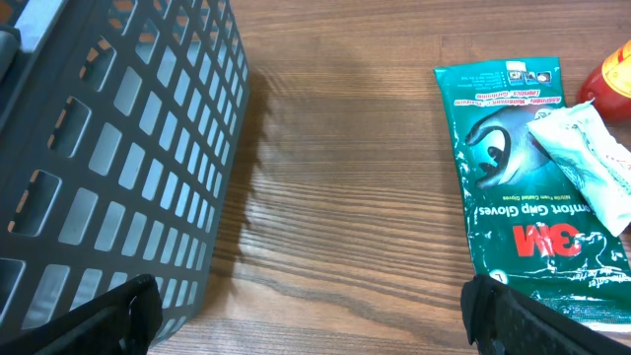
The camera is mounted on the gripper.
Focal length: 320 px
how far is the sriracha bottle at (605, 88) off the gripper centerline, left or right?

29.4 cm right

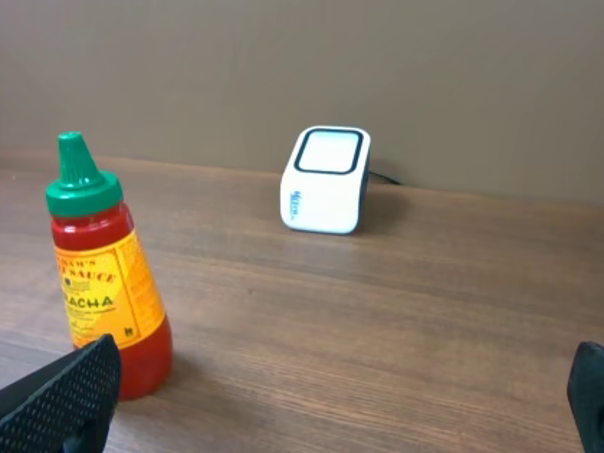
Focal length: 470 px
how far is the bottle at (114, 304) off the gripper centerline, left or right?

14.2 cm left

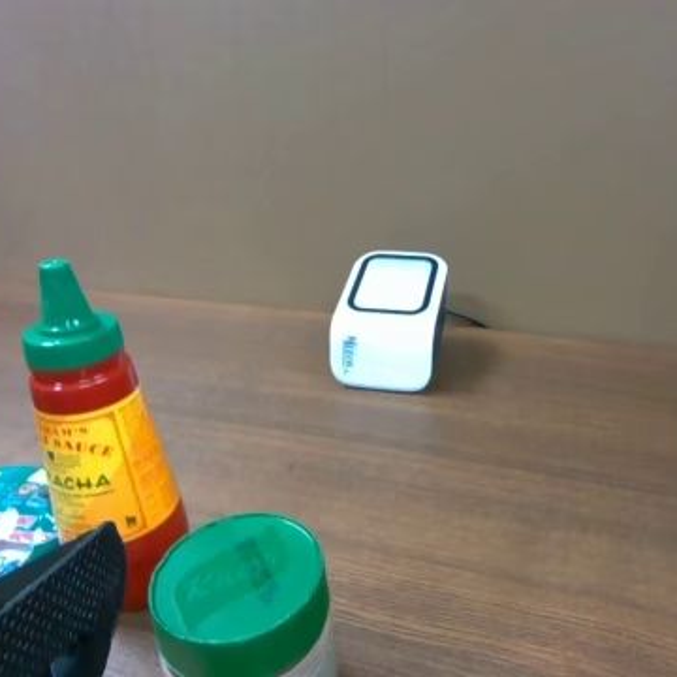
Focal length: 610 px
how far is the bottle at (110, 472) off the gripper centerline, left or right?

14.5 cm left

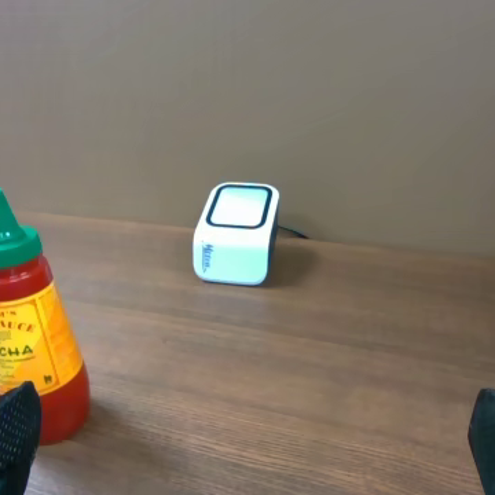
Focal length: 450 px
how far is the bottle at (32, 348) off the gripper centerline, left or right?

14.3 cm left

